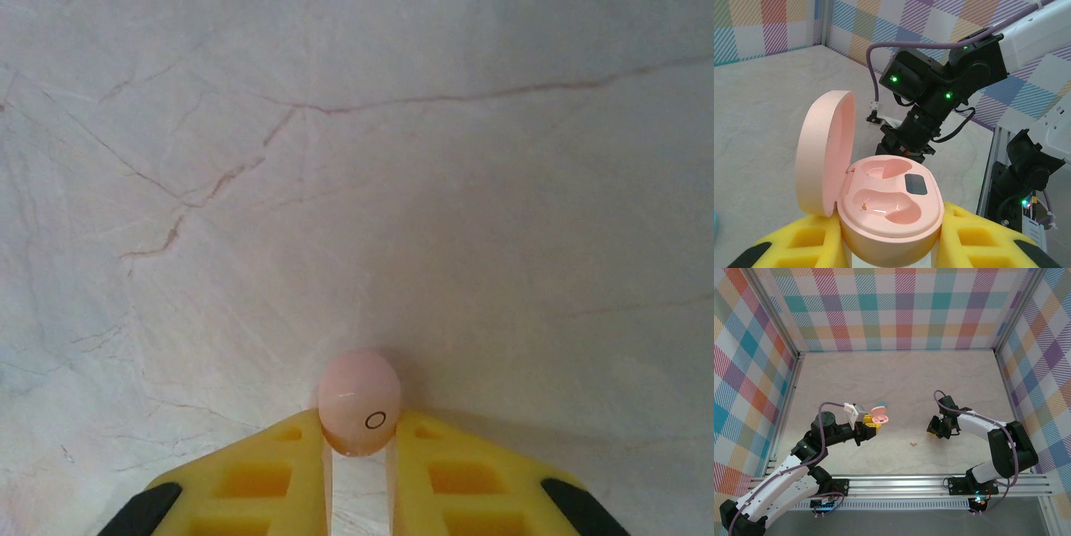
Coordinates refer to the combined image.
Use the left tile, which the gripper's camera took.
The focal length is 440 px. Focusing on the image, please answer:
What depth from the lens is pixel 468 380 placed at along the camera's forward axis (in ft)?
0.276

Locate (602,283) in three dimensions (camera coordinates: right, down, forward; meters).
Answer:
(0.038, 0.002, 0.066)

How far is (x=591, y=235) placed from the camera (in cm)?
6.3

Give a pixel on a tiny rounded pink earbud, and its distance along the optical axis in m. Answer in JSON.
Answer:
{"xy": [360, 400], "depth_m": 0.079}

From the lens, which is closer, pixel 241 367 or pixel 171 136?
pixel 171 136

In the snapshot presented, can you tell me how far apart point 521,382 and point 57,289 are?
0.134 metres

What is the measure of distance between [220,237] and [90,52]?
0.044 meters

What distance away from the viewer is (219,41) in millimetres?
74

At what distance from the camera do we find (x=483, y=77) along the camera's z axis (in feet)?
0.197

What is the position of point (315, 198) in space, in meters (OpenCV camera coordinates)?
(-0.007, -0.013, 0.080)

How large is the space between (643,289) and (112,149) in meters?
0.106

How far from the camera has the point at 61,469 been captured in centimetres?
21.0

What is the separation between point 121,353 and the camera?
0.136 m

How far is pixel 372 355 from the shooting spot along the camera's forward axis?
0.290ft

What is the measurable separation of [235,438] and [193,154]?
0.278 ft

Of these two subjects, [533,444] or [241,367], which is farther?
[241,367]

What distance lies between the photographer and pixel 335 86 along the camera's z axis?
0.069 m

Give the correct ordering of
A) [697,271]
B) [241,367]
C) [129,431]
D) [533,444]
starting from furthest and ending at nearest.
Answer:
1. [129,431]
2. [241,367]
3. [533,444]
4. [697,271]
